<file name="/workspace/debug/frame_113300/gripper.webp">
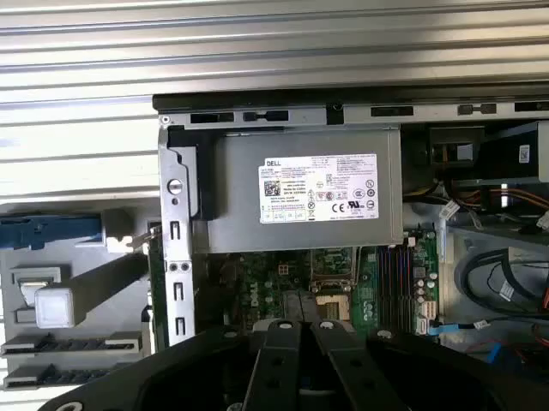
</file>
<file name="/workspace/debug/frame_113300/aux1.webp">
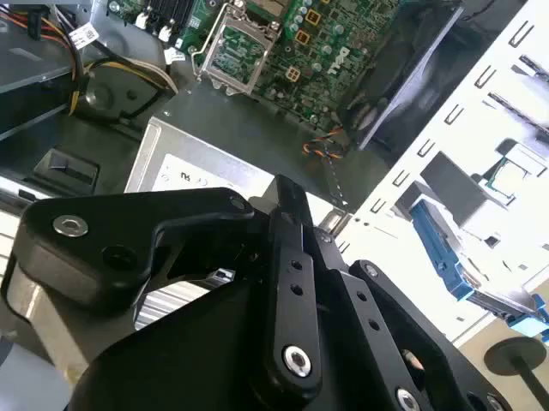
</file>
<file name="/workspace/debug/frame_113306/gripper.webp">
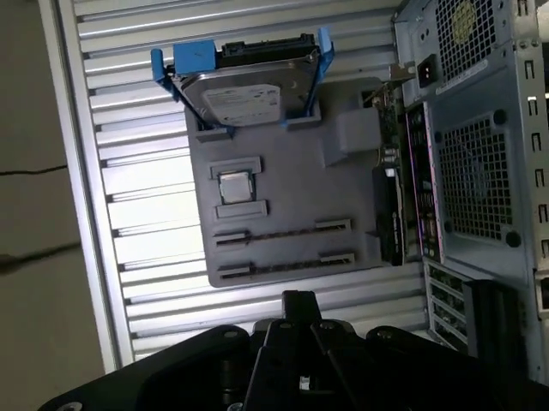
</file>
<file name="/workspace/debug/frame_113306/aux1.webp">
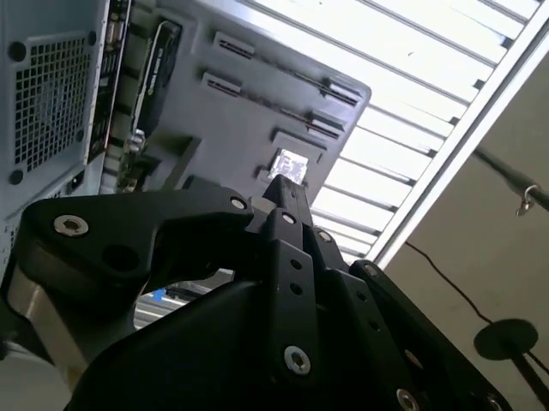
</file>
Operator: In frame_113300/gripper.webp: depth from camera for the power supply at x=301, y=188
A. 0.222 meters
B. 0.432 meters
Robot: A.
